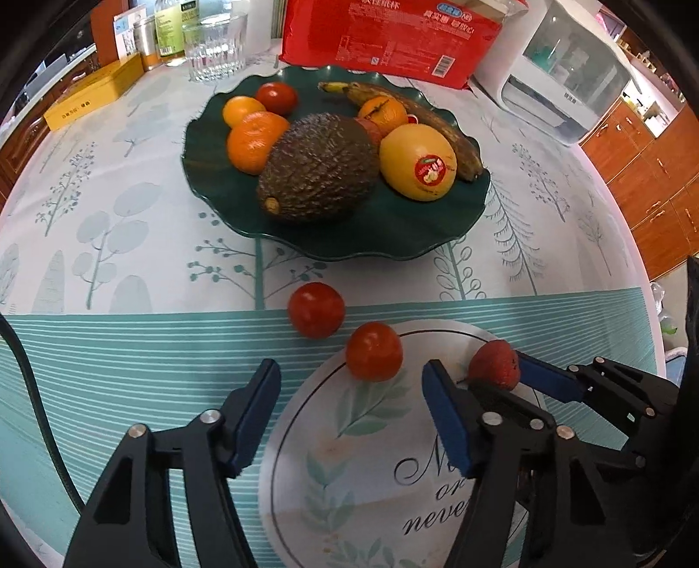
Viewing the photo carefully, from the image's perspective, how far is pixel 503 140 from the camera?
26.9 centimetres

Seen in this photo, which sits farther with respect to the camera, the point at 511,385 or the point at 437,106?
the point at 437,106

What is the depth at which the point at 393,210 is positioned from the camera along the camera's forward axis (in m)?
0.17

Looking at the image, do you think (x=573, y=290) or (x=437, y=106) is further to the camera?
(x=437, y=106)

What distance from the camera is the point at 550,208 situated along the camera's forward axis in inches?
9.32

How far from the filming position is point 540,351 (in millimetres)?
168

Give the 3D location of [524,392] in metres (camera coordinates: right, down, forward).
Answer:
(0.127, 0.069, 0.153)

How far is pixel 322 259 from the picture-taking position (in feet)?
0.44

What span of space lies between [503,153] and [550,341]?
9.01 inches

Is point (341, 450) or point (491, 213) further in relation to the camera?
point (491, 213)

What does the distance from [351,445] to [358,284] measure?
91 millimetres

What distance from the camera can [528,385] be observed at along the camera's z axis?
134mm

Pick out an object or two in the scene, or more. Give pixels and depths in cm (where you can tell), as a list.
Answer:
- yellow box (94, 94)
- white appliance (563, 88)
- avocado (318, 168): 11.6 cm
- red package (388, 34)
- yellow fruit (416, 161): 14.4 cm
- small rough red fruit (494, 365): 12.8 cm

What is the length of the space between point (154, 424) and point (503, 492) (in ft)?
0.53

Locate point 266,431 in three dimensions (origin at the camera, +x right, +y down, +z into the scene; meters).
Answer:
(-0.042, 0.069, 0.121)

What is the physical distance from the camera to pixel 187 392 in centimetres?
11.8

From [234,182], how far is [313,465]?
173mm

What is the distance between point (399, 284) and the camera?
0.16 meters
